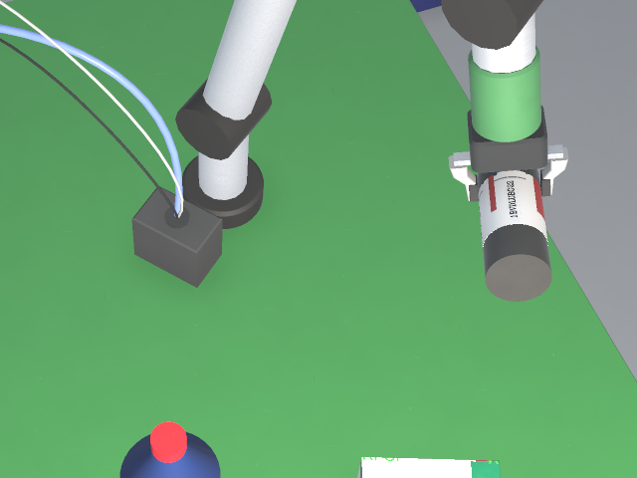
pixel x=227, y=437 z distance from camera (m):
1.53
measured distance the bottle at x=514, y=234 to pixel x=227, y=437 (m):
0.42
distance camera to the bottle at x=514, y=234 (m):
1.29
sensor-to-pixel x=218, y=180 distance (m):
1.62
lens-to-pixel x=106, y=117 distance (m):
1.75
